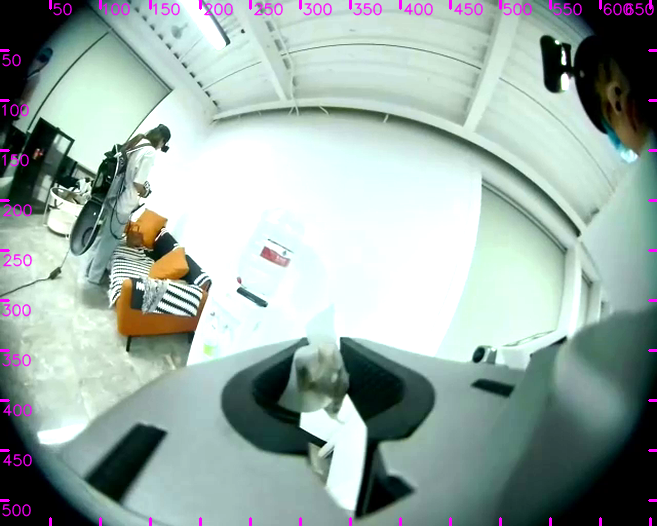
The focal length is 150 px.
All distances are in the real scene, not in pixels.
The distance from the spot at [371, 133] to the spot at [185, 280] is 2073 millimeters.
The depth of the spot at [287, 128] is 1367 millimeters.
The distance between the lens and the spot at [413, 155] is 997 millimeters.
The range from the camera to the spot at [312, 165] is 1161 millimeters.
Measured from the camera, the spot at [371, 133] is 1119 millimeters away.
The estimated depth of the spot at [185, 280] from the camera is 1052 millimeters.
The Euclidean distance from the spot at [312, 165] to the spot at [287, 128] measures 760 millimeters.
